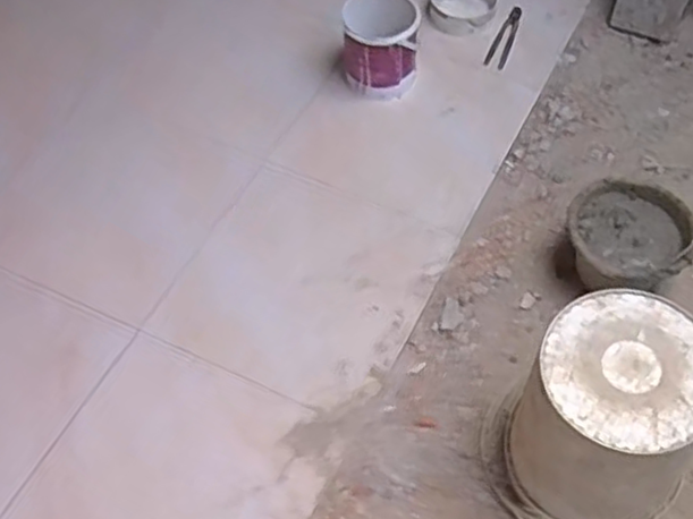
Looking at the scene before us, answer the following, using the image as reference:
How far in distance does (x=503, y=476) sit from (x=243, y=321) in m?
0.57

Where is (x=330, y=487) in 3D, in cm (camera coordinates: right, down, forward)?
(-2.6, 39.8, 137.5)

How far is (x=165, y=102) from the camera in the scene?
1.99 m

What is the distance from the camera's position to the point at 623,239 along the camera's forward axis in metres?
1.45

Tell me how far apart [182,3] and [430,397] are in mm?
1274

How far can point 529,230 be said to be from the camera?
64.41 inches

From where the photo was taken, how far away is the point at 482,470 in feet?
4.50

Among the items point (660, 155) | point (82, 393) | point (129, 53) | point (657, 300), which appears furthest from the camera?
point (129, 53)

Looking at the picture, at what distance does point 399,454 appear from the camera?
1418 millimetres

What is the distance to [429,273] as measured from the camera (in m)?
1.60

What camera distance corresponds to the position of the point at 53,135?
1.94m

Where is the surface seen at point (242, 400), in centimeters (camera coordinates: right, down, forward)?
(-18.7, 25.8, 146.2)

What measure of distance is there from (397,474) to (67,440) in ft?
1.96

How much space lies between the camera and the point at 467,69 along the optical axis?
6.084 ft

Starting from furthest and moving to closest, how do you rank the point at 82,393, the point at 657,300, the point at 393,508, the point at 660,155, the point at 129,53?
the point at 129,53 → the point at 660,155 → the point at 82,393 → the point at 393,508 → the point at 657,300

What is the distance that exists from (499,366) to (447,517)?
0.988 ft

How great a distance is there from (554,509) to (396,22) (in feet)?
3.45

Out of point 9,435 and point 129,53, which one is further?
point 129,53

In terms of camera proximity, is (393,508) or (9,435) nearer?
(393,508)

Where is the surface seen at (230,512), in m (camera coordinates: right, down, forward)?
(-0.196, 0.434, 1.367)

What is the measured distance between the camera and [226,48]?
203.3 centimetres

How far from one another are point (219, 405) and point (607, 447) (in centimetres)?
72.0

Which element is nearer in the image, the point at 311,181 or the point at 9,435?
the point at 9,435
